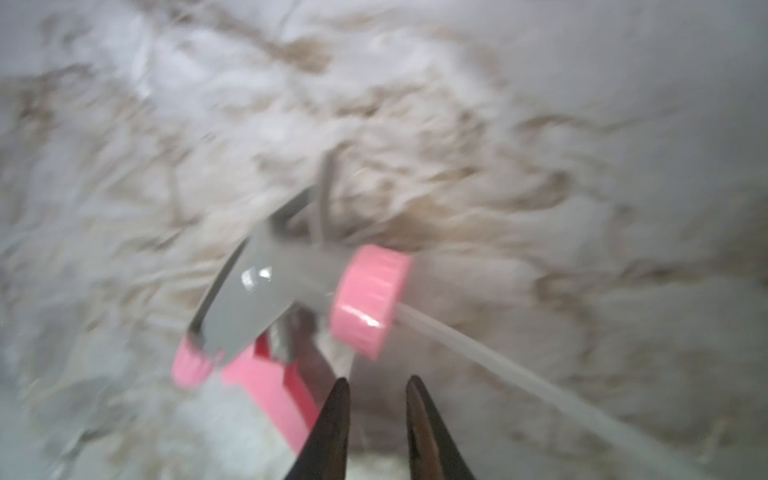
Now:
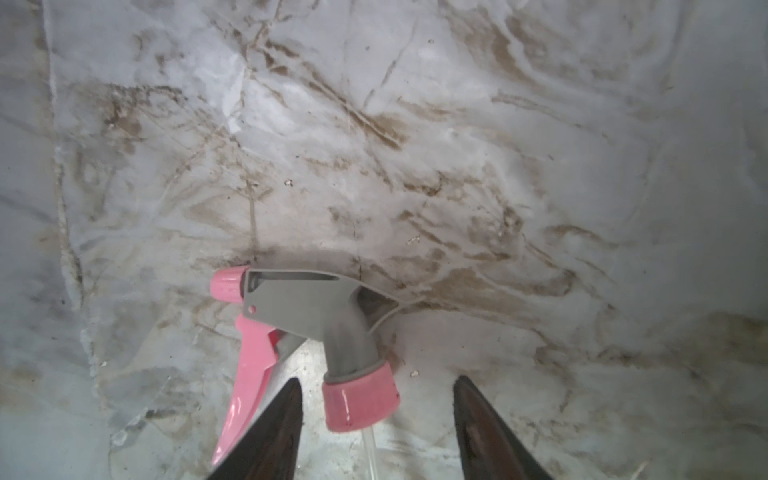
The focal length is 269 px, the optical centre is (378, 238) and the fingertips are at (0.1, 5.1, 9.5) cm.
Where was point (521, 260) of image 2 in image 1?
[492, 172]
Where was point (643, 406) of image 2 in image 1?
[702, 337]
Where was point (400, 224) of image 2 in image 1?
[338, 158]
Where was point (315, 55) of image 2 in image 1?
out of view
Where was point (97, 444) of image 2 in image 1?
out of view
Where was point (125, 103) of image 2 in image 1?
[36, 93]
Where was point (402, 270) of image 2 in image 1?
[347, 213]
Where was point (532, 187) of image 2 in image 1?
[489, 81]
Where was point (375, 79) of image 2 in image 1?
[285, 4]
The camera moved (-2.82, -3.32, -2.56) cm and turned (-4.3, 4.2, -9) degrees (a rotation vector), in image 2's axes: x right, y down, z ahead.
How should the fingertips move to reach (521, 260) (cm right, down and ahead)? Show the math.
Match in image 1: (492, 172)
Lens distortion: small
Without the rotation = (492, 172) rotated by (4.3, -4.2, 9) degrees = (482, 170)
Disparity in y = 170 - 260 = -90 px
Pixels from centre = 170 - 238 = -68 px
Depth = (focal length * move down - pixels from centre * move ahead) / disparity = (269 * (-3.32) - (-68) * (-2.56)) / (-90) = (-893.08 - 174.08) / (-90) = -1067.16 / (-90) = 11.9 cm
Right of the camera = (x - centre x) * depth / focal length = (521 - 378) * 11.9 / 269 = 6.3 cm
Down from the camera = (y - centre y) * depth / focal length = (260 - 238) * 11.9 / 269 = 1.0 cm
From the fingertips = (right, down, depth) - fingertips = (6.3, 1.0, 11.9) - (0.1, 5.1, 9.5) = (6.2, -4.1, 2.4) cm
Between the fingers? no
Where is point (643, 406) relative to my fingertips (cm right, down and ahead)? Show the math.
Match in image 1: (702, 337)
Lens distortion: small, but non-square pixels can throw off triangulation
Estimated depth: about 12.3 cm
Right of the camera: about 12.2 cm
Down from the camera: about 7.2 cm
From the fingertips = (right, down, depth) - fingertips = (12.2, 7.2, 12.3) - (0.1, 5.1, 9.5) = (12.1, 2.1, 2.8) cm
Between the fingers? no
